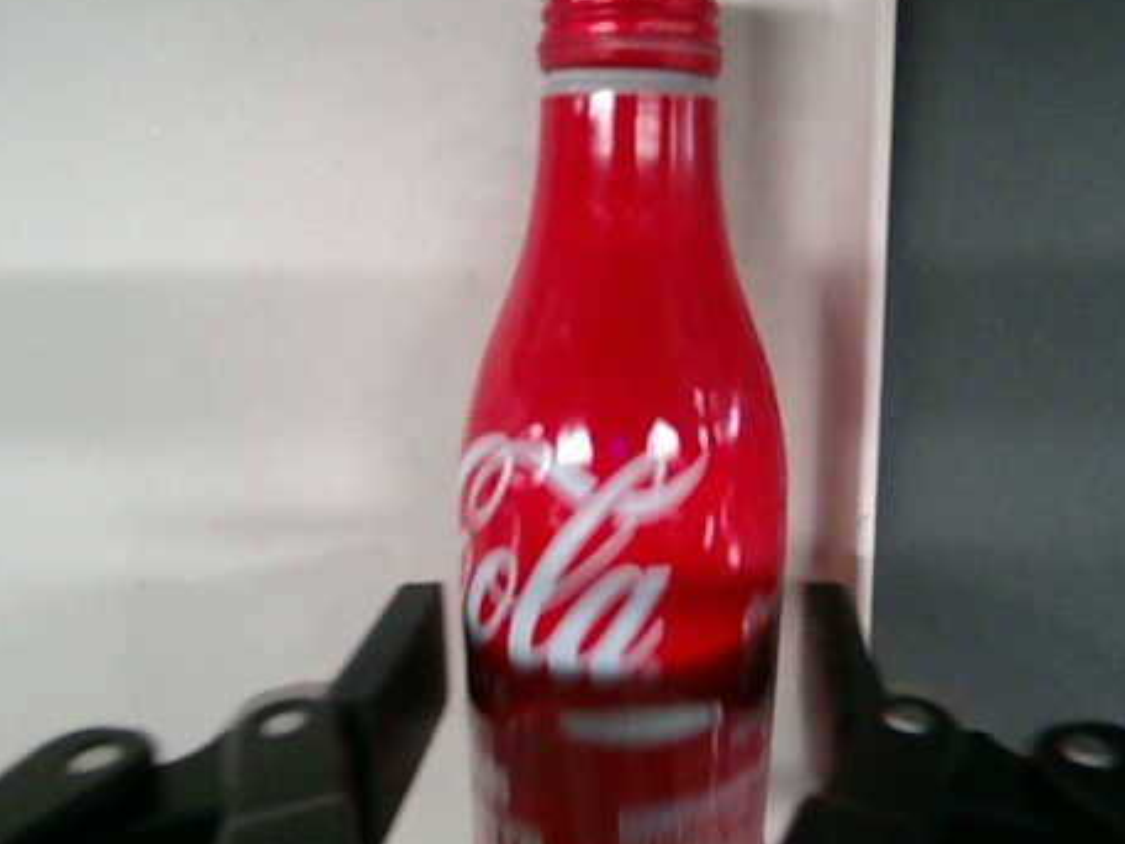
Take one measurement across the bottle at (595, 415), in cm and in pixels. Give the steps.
True size: about 4.4 cm
Edge pixels: (469, 415), (778, 415)
Apparent size = 778 - 469 = 309 px
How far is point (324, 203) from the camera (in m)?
0.177
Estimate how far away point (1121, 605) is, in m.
0.188
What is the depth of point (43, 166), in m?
0.175
